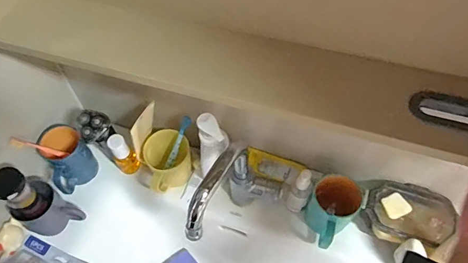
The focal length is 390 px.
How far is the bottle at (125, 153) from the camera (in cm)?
77.5
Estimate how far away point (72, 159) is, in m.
0.73
